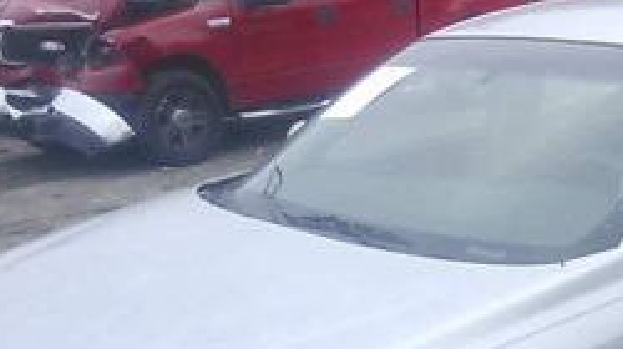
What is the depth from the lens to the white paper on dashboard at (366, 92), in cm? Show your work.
Edge pixels: (318, 118), (414, 67)
Physical span parallel to the image plane ~ 35.1 cm
Span in the image = sqrt((414 - 318)**2 + (118 - 67)**2) = 109 px
Focal length ~ 1380 px
Depth = focal length * physical span / span in the image = 1380 * 35.1 / 109 = 444.4 cm
